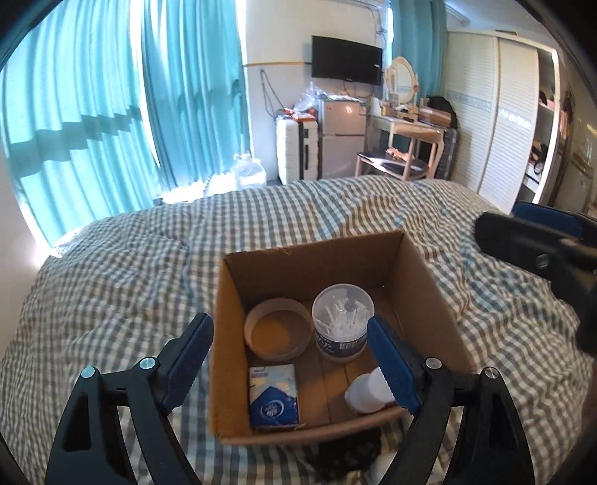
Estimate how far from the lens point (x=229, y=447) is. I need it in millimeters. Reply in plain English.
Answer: The depth of point (x=229, y=447) is 174 millimeters.
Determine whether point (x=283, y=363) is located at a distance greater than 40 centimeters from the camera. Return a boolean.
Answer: False
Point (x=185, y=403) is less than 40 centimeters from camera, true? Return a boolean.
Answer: True
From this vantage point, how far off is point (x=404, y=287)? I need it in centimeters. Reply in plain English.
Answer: Along the camera's viewing axis, point (x=404, y=287) is 26.2 centimeters out.
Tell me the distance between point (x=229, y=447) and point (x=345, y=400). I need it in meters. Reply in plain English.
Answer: The 3D distance between point (x=229, y=447) and point (x=345, y=400) comes to 0.141 meters.
